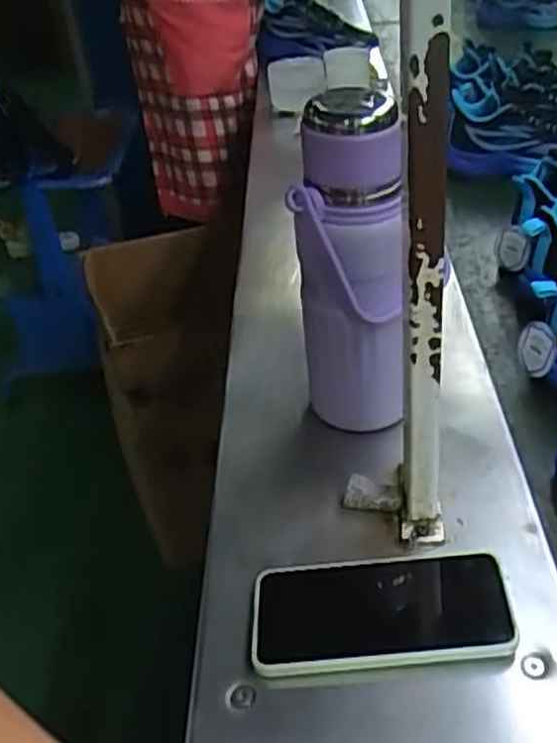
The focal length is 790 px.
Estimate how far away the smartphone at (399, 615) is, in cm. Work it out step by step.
Opposite edges: (251, 625), (510, 603)
Physical size across the line of sight ~ 16.7 cm
Apparent size = sqrt((510 - 251)**2 + (625 - 603)**2) = 260 px
Depth = focal length * physical size / apparent size = 790 * 16.7 / 260 = 50.7 cm
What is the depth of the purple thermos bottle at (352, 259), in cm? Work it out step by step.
Opposite edges: (342, 87), (350, 433)
Physical size across the line of sight ~ 25.7 cm
Apparent size = sqrt((350 - 342)**2 + (433 - 87)**2) = 346 px
Depth = focal length * physical size / apparent size = 790 * 25.7 / 346 = 58.7 cm
